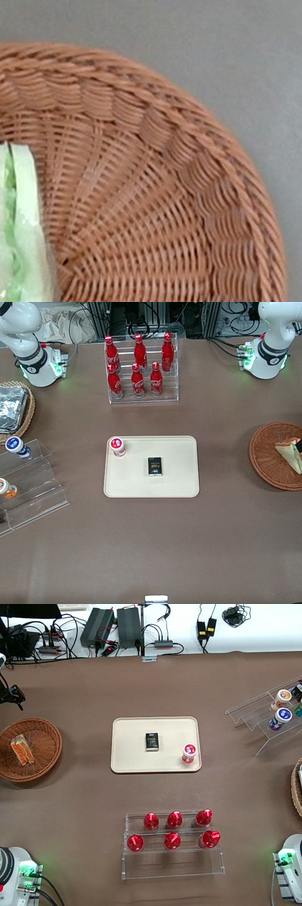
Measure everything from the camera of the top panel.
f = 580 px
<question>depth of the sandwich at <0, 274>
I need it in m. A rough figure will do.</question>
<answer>0.29 metres</answer>
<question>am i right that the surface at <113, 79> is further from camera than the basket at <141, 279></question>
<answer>no</answer>
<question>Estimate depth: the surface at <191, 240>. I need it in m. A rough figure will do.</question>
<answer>0.37 metres</answer>
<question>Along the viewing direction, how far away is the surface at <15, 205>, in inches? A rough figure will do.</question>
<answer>12 inches</answer>
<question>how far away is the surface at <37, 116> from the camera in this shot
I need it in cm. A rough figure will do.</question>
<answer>36 centimetres</answer>
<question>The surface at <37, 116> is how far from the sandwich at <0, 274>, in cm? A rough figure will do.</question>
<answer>11 centimetres</answer>
